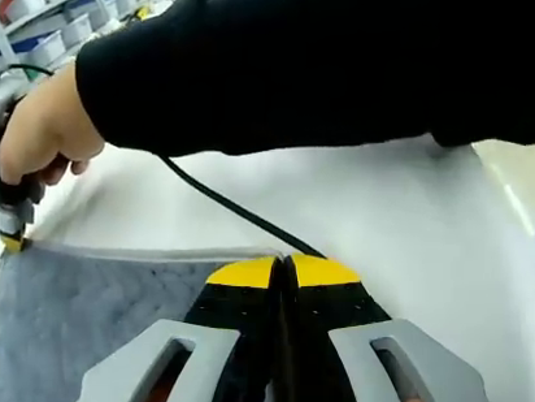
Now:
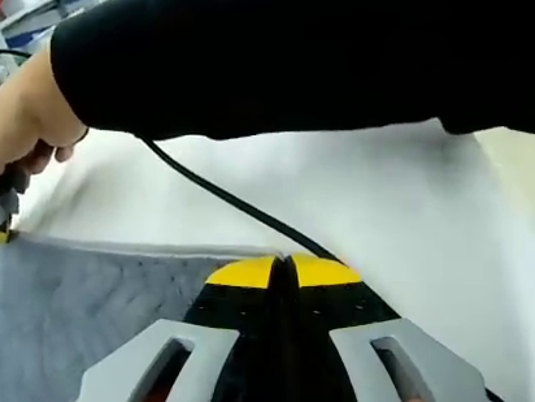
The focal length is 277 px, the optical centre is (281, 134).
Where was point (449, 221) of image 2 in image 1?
[445, 227]
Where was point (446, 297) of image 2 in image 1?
[439, 299]
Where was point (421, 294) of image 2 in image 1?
[416, 297]
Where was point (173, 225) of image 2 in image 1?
[184, 232]
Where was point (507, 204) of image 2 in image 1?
[502, 210]
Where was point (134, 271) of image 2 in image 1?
[148, 275]
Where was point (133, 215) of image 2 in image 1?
[145, 222]
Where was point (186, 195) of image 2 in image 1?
[196, 204]
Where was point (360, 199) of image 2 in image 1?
[360, 206]
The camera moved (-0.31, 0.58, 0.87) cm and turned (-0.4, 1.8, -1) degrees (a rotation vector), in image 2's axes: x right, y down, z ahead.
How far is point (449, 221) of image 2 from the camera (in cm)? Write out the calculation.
Match in image 1: (445, 227)
Lens distortion: too large to triangulate
Depth ≈ 11.7 cm
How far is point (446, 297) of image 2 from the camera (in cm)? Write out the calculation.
Match in image 1: (439, 299)
Lens distortion: too large to triangulate
Depth ≈ 9.0 cm
